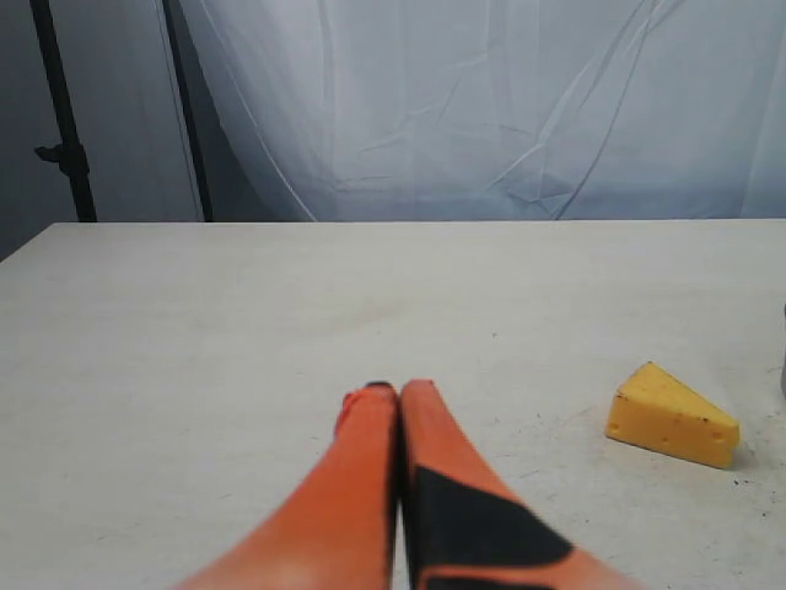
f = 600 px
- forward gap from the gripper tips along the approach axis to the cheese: 0.202 m
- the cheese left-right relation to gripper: right
